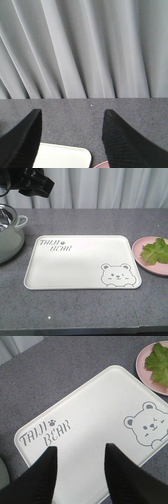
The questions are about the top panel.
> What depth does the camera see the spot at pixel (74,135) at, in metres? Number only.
0.593
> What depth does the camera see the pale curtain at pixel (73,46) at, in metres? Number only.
0.672
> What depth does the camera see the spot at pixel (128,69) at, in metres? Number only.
0.656
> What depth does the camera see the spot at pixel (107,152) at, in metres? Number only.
0.110
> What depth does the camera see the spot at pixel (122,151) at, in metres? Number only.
0.086
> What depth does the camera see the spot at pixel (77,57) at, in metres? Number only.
0.696
